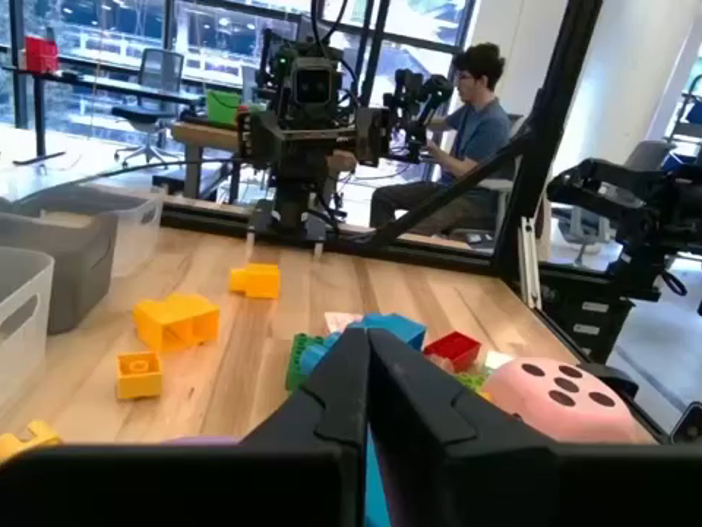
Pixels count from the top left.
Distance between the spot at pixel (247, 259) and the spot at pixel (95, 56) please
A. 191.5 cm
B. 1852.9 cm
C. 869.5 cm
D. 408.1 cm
D.
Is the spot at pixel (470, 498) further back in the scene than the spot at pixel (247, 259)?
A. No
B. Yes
A.
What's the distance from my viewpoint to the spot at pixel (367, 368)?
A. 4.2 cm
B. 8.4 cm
B.
